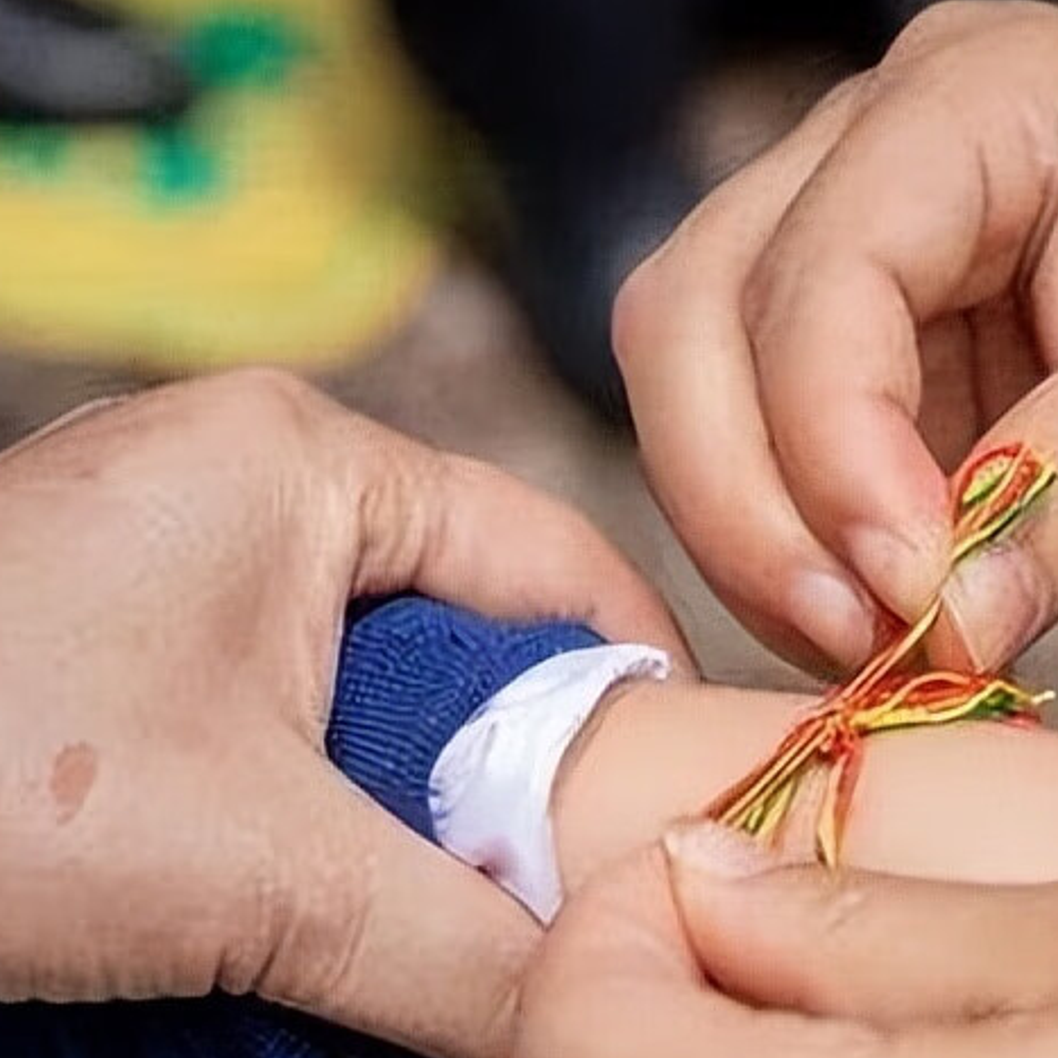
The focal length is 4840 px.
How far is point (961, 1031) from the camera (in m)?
0.628
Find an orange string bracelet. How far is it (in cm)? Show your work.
Location: (893, 687)
Edges: (775, 841), (1052, 463)
Apparent size = sqrt((1052 - 775)**2 + (841 - 463)**2) = 469 px
Actual size ~ 7.0 cm
Distance = focal length * actual size / apparent size = 4840 * 7.0 / 469 = 72.2 cm
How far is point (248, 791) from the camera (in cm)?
70.7
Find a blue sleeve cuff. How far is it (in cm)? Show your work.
Location: (424, 692)
Edges: (336, 764), (574, 619)
Apparent size = sqrt((574 - 336)**2 + (764 - 619)**2) = 279 px
Actual size ~ 4.2 cm
Distance = focal length * actual size / apparent size = 4840 * 4.2 / 279 = 72.9 cm
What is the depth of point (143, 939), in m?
0.698
